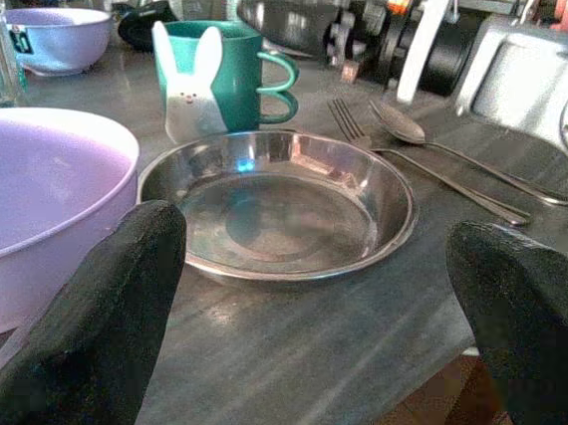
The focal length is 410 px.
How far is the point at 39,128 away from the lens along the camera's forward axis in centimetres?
21.4

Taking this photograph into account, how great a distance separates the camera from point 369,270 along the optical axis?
0.702 ft

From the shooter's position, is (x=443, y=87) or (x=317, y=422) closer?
(x=317, y=422)

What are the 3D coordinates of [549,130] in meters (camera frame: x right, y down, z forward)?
(0.146, -0.045, 0.218)

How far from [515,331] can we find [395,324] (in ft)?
0.38

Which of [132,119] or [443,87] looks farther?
[132,119]

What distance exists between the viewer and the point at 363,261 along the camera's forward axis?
0.18 m

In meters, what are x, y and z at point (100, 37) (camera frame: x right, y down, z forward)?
(-0.222, -0.212, 0.484)

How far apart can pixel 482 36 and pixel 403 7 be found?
47mm

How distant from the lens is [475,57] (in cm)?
21.9

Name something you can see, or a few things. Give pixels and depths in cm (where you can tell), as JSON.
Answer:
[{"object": "teal mug", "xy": [230, 85], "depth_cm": 27.5}, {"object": "counter", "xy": [295, 354], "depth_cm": 17.1}, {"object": "steel plate", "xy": [280, 205], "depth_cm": 25.5}, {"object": "fork", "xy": [415, 164], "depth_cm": 31.9}, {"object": "lilac bowl", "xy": [36, 199]}]

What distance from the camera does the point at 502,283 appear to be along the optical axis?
0.251ft

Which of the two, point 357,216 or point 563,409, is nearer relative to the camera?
point 563,409

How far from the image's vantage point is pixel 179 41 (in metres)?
0.26

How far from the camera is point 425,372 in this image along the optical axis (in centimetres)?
16.8

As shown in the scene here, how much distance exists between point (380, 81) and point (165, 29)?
15.6 cm

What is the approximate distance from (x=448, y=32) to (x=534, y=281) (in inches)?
7.67

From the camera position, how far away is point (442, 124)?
39.8cm
